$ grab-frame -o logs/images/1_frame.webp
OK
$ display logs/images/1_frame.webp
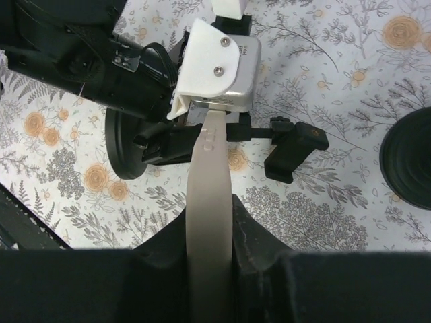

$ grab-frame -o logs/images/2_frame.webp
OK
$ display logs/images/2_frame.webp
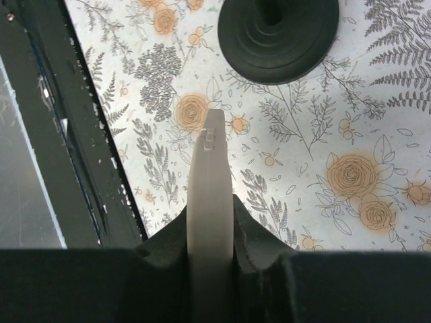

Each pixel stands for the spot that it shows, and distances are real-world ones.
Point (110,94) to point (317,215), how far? roughly 27.2 cm
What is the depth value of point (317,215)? roughly 28.0 cm
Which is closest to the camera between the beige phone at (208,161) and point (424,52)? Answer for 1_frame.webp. the beige phone at (208,161)
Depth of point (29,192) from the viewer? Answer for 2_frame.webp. roughly 40.6 cm
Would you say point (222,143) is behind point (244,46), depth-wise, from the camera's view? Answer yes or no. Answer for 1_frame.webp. no
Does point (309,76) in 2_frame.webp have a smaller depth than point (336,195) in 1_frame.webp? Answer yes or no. yes
